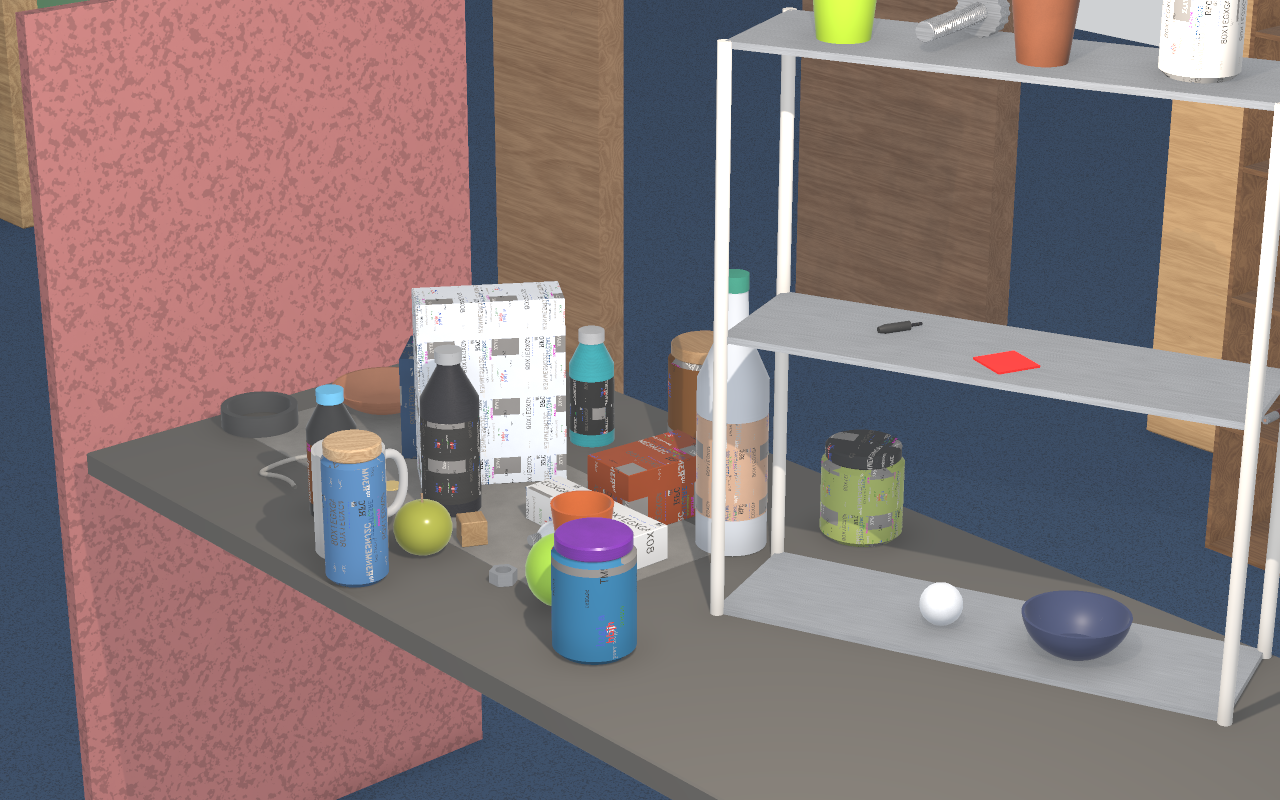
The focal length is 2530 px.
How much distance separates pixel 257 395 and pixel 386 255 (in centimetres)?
27.8

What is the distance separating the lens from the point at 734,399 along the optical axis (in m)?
2.61

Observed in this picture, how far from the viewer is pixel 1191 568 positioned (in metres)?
4.10

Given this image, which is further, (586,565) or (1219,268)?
(1219,268)

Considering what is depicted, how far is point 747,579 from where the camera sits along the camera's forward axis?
102.53 inches

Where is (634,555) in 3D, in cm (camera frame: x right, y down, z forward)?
(-0.5, 14.9, 242.5)

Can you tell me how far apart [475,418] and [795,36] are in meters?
0.62

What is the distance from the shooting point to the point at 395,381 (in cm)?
311.7

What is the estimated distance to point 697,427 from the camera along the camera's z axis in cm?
265.0

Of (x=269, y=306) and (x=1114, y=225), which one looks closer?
(x=269, y=306)

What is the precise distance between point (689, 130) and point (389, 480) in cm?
386.5

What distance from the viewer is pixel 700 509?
2673 mm

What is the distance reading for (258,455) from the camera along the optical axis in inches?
115.46

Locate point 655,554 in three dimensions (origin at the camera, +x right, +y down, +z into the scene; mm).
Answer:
(16, 162, 2651)

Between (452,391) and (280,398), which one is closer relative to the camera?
(452,391)

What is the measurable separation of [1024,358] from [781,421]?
0.32 m

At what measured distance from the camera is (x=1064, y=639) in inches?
94.37
